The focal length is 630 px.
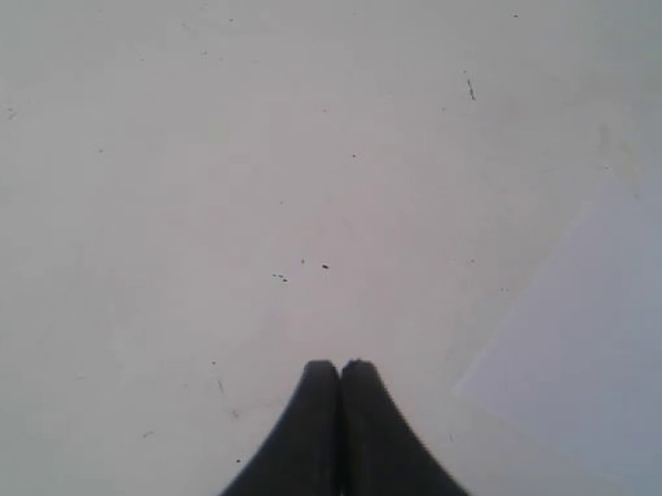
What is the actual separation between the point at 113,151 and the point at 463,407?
281 mm

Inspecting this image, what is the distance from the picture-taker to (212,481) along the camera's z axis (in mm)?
248

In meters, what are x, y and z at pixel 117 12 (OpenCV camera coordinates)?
(-0.196, -0.216, 0.584)

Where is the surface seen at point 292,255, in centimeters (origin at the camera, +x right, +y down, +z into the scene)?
(-2.0, 0.4, 34.1)

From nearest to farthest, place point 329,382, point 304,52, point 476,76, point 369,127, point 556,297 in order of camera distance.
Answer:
point 329,382 → point 556,297 → point 369,127 → point 476,76 → point 304,52

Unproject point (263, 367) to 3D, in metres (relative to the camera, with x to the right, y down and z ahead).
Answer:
(-0.031, 0.054, 0.287)

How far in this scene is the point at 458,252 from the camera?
340 mm

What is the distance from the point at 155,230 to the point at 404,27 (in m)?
0.300

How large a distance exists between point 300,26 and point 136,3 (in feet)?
0.548

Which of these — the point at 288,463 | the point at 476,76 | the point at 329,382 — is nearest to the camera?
the point at 288,463

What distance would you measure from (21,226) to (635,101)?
40.6 centimetres

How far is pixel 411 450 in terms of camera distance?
0.085 metres

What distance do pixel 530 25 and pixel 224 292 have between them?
373mm

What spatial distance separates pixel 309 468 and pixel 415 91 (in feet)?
1.357

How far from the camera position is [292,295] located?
12.56 inches

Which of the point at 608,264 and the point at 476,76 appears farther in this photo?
the point at 476,76

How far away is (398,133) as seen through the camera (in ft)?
1.390

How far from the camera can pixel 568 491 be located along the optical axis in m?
0.242

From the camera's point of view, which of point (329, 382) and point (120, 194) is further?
point (120, 194)

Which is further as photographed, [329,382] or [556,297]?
[556,297]

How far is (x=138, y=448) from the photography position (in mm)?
260

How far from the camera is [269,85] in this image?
18.79 inches

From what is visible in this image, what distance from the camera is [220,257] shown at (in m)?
0.342
